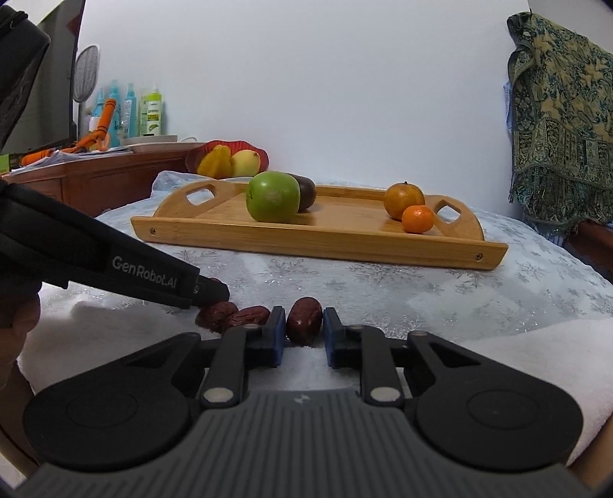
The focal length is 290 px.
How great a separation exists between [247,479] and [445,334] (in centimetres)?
15.8

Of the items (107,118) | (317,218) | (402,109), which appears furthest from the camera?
(402,109)

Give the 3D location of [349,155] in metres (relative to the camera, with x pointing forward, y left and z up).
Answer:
(0.762, -0.126, 0.248)

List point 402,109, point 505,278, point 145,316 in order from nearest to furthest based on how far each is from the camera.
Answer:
point 145,316, point 505,278, point 402,109

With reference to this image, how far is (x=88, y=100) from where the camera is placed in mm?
742

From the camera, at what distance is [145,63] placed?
31.21 inches

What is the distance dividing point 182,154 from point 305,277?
61.2 centimetres

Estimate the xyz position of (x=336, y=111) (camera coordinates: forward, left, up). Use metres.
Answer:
(0.730, -0.090, 0.371)

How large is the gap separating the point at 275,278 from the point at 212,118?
78.0cm

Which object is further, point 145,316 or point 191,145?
point 191,145

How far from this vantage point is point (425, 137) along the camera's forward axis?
2.278ft

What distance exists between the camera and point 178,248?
264mm

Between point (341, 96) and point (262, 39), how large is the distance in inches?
12.44

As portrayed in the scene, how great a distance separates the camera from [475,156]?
670 mm

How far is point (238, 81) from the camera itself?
75.9 cm

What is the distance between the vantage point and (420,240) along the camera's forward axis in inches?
8.93

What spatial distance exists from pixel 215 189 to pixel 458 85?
701 mm

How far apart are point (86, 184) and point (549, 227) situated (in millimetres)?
1049

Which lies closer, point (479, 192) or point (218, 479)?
point (218, 479)

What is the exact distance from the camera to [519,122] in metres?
0.568

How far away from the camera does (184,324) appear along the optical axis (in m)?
0.154

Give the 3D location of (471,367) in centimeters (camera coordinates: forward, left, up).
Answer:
(6.1, -4.5, -3.3)

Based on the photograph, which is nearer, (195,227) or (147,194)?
(195,227)
